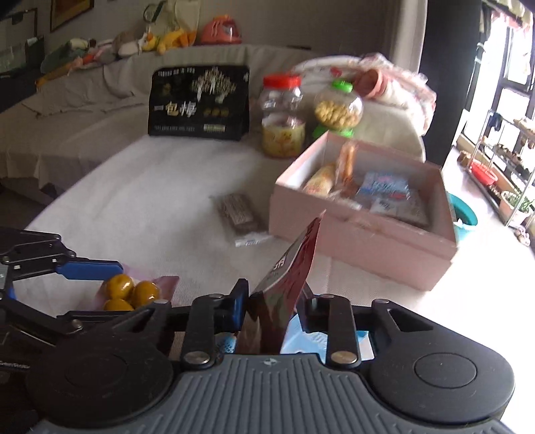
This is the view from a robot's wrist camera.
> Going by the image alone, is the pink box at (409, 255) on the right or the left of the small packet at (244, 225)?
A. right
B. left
A
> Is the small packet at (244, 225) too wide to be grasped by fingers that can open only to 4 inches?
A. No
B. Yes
A
